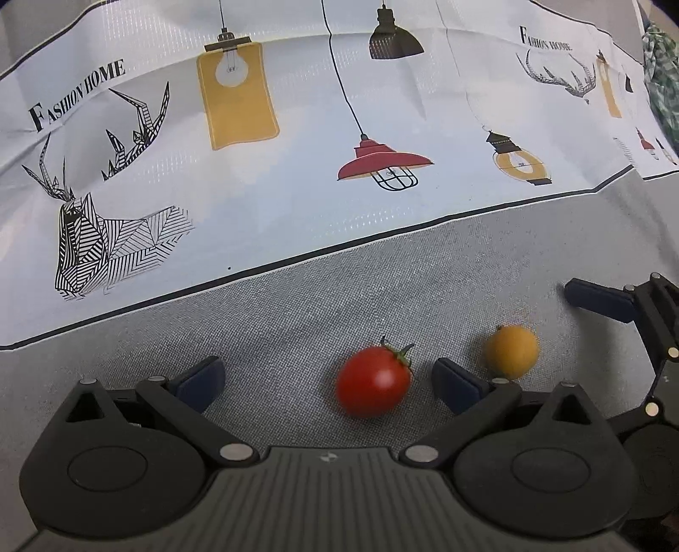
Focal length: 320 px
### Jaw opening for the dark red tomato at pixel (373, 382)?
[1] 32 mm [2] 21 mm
[1]

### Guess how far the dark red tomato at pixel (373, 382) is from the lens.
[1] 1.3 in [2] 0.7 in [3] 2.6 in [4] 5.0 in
[4]

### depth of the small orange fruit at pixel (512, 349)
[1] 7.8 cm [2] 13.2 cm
[2]

